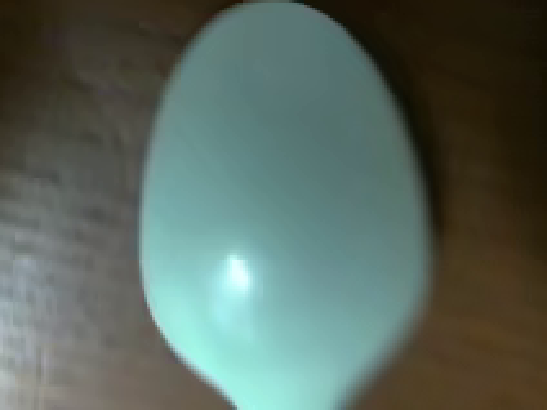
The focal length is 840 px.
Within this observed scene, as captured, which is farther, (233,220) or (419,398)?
(419,398)

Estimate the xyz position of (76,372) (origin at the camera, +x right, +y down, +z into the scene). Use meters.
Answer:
(-0.028, 0.023, 0.114)

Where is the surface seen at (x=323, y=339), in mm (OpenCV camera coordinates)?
(6, 17, 108)

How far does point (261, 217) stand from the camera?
10.0 cm

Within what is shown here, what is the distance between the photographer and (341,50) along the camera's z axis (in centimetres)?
9.5

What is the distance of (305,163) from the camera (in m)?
0.098

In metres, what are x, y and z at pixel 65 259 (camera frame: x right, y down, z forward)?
(-0.027, 0.007, 0.106)

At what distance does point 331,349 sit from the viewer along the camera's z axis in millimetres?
110

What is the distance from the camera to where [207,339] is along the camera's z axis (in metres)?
0.106

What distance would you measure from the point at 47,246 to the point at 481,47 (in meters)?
0.057

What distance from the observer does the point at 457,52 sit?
0.321 ft

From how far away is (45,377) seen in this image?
11.4 centimetres

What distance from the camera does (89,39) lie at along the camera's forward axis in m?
0.093

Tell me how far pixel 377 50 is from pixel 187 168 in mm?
25

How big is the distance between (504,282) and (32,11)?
0.225ft

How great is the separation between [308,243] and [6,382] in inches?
1.88

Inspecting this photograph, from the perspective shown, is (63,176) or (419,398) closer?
(63,176)

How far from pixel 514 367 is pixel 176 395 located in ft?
0.155

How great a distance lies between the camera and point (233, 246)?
101 millimetres
